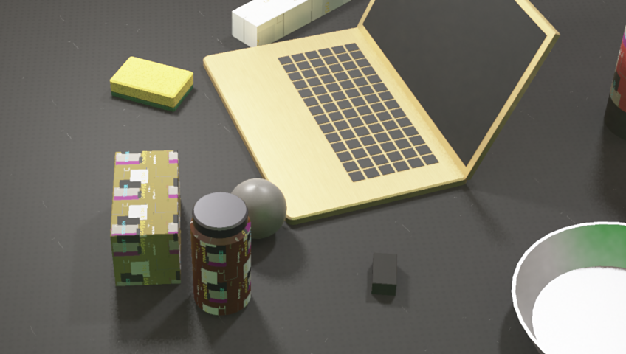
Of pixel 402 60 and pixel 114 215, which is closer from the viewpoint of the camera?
pixel 114 215

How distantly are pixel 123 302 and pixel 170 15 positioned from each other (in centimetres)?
54.6

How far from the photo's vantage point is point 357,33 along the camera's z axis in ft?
5.349

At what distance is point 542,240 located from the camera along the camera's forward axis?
1.284 m

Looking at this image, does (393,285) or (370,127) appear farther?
(370,127)

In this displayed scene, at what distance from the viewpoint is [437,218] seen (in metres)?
1.372

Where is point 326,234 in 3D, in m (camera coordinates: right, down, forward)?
(0.015, 0.065, 1.346)

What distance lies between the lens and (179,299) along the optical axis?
126.4 cm

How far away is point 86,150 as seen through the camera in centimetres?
144.5

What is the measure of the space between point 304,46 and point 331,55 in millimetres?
41

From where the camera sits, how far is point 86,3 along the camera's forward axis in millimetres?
1688

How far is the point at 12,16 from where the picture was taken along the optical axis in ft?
5.436

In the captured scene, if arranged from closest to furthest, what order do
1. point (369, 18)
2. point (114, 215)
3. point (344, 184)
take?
1. point (114, 215)
2. point (344, 184)
3. point (369, 18)

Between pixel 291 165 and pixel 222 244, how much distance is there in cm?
26.2

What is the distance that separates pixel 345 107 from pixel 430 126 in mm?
109

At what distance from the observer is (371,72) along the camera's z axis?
1561mm

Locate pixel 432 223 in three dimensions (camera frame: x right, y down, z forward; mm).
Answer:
(136, 53, 1365)
